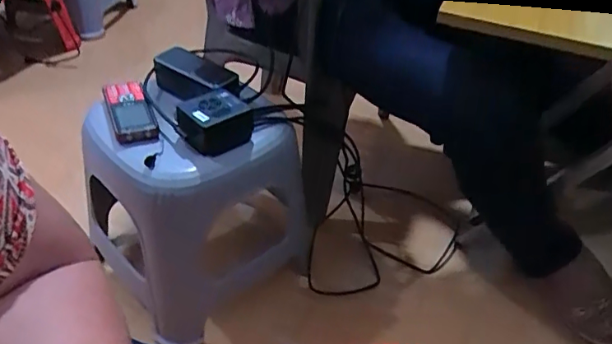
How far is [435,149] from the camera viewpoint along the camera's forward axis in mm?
1371

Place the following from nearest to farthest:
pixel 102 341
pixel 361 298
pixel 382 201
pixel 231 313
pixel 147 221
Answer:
pixel 102 341 < pixel 147 221 < pixel 231 313 < pixel 361 298 < pixel 382 201

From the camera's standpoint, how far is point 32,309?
23.4 centimetres

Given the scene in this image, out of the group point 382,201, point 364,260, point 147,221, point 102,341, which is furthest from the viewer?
point 382,201

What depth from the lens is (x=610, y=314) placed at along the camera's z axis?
851 millimetres

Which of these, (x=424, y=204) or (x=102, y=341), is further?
(x=424, y=204)

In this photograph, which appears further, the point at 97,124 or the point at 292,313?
the point at 292,313

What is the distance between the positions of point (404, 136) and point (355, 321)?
24.74 inches

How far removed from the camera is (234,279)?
0.815 m

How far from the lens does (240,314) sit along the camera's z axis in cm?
84.0

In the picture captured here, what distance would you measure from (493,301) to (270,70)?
0.533 m

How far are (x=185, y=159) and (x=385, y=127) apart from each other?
0.780 m

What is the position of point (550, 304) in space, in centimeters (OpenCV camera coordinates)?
(46.7, 25.2, 99.2)

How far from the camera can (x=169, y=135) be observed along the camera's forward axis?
653 mm

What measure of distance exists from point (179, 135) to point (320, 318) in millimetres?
415

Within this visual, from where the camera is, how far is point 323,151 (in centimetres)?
79.6

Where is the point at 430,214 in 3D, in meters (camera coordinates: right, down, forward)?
(0.258, 0.088, 1.077)

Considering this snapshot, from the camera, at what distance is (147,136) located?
65.8cm

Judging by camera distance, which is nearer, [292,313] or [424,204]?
[292,313]

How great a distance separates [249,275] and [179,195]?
224 mm

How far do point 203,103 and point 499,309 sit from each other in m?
0.580

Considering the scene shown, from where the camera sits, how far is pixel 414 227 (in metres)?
1.102

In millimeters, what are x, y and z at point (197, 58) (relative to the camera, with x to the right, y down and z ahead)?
(-156, -162, 745)
